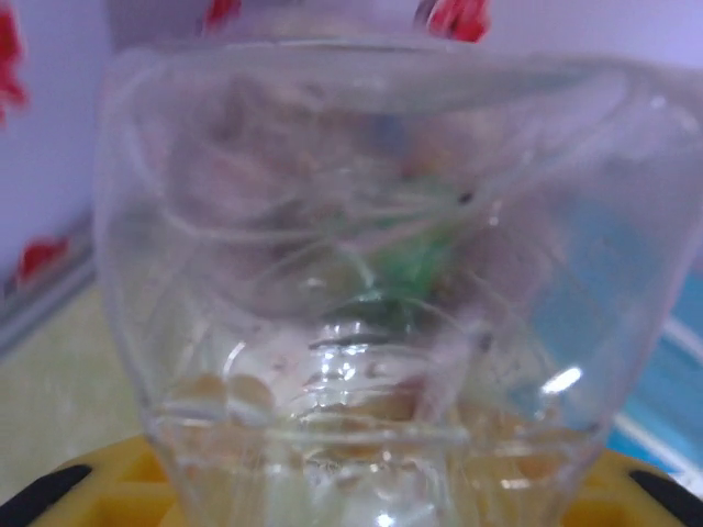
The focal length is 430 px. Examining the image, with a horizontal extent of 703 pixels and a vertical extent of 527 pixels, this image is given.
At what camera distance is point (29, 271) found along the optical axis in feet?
1.563

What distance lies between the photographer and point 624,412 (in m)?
0.407

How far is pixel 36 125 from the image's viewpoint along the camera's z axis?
0.372 metres

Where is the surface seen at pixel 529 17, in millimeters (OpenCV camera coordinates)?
(194, -267, 464)

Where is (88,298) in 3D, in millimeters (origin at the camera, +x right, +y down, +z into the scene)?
(-280, 37, 456)

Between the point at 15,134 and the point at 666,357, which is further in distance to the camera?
the point at 666,357

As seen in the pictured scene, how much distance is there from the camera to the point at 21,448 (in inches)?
14.84

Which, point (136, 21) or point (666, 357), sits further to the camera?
point (666, 357)

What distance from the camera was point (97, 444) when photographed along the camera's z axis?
39.7 cm

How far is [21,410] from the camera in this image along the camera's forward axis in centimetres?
39.0

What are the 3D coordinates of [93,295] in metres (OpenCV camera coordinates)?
(-0.276, 0.035, 0.458)

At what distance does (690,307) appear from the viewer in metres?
0.503

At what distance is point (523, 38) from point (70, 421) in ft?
2.007

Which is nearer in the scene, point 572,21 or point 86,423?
point 86,423

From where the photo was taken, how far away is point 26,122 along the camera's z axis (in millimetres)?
362

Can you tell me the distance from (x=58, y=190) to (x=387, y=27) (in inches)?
16.88

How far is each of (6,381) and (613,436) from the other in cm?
61.8

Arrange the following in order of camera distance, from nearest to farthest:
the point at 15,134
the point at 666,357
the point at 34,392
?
1. the point at 15,134
2. the point at 34,392
3. the point at 666,357

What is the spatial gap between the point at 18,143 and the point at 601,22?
566 mm

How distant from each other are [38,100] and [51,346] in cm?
23.0

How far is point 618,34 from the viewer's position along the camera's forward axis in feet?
1.434

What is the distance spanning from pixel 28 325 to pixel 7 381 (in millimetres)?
59

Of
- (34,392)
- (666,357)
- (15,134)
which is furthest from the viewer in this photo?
(666,357)
